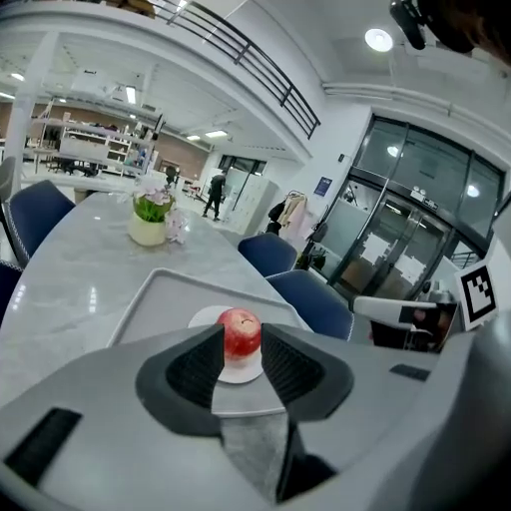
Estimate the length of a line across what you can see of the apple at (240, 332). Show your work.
Real size ≈ 6.9 cm
Endpoints: (235, 308), (246, 355)
Size in pixels = sqrt((246 - 235)^2 + (355 - 308)^2) = 48 px
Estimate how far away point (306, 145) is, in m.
3.113
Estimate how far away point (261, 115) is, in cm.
220.7
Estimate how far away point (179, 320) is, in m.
0.247
